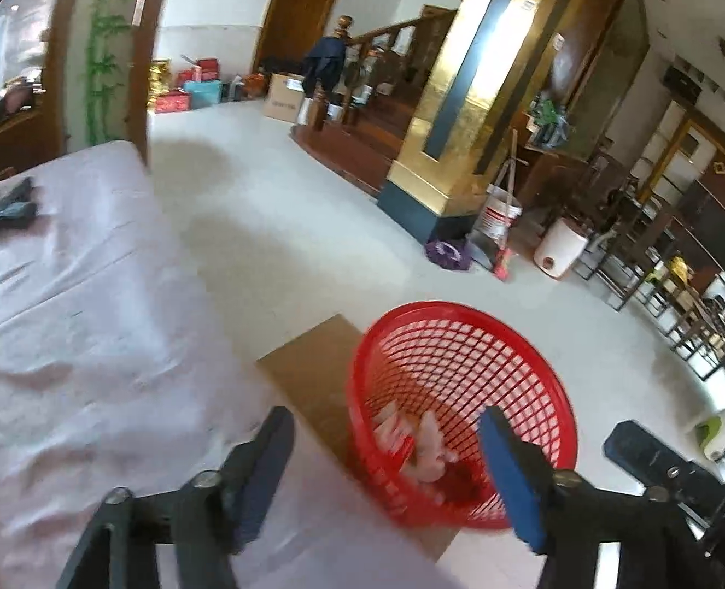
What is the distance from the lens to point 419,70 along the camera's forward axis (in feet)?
9.104

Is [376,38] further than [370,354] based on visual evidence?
Yes

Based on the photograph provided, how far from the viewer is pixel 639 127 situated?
2.936 metres

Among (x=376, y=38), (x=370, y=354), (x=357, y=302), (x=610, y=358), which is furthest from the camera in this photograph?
(x=376, y=38)

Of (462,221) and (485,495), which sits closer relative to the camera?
(485,495)

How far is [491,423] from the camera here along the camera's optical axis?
96mm

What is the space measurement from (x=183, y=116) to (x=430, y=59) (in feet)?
8.350

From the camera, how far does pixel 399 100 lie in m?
2.697

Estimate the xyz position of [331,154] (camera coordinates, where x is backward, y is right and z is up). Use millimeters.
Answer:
(-2501, -256, 1108)

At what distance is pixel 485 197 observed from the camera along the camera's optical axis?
1.996 m

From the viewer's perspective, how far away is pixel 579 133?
285.4cm

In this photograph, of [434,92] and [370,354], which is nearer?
[370,354]

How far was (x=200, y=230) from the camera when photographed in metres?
1.575

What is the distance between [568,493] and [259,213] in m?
1.919

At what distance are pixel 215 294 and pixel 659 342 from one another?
3.485 metres

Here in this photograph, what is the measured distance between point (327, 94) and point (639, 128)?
4024 mm

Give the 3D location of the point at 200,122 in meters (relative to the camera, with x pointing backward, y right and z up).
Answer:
(-2.713, -1.603, 1.706)

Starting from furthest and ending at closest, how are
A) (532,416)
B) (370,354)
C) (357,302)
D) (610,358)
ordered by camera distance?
(610,358) → (357,302) → (532,416) → (370,354)

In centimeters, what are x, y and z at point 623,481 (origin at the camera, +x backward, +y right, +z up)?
(-108.0, 126.8, -89.1)

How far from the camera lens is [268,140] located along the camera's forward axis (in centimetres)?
263.6

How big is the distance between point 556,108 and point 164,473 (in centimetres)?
248.3

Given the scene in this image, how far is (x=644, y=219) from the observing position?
2.155m

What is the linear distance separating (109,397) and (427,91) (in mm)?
1938
